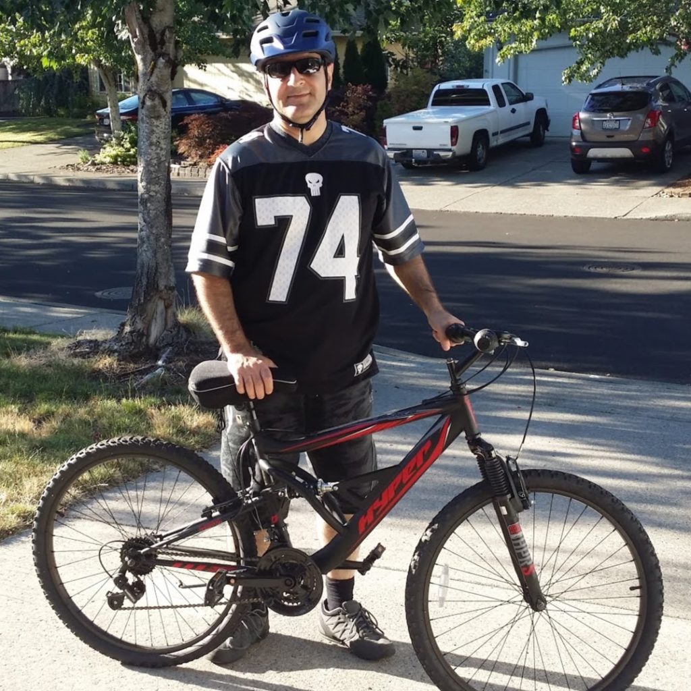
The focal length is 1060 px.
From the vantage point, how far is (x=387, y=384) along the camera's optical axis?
6.79 metres

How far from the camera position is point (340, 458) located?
11.1 feet

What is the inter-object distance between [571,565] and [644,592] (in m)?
1.04

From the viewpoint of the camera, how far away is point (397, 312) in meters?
9.27

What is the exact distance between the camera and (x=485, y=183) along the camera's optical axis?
62.3 feet

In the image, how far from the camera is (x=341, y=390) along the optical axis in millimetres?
3395

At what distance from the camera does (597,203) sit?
16.4 meters

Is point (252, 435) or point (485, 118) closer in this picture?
point (252, 435)

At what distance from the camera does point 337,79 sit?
26031 millimetres

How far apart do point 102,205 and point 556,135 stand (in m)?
12.3

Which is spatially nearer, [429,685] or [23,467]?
[429,685]

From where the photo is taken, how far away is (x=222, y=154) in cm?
325

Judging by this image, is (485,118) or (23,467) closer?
(23,467)

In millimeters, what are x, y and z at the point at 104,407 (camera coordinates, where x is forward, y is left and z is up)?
(5980, 1358, -349)

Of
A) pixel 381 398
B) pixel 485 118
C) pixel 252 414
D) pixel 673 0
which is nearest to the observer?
pixel 252 414

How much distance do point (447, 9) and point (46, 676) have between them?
5588 millimetres

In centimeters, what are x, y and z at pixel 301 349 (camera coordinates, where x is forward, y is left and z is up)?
(332, 14, -1)

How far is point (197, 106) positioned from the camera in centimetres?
2558

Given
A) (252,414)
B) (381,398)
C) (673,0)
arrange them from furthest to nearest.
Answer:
(673,0) → (381,398) → (252,414)

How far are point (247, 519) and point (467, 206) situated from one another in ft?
45.6

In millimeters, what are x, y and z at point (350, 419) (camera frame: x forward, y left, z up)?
(3436, -16, -240)

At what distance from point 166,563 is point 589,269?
28.0 ft

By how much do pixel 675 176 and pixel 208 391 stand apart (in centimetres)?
1702
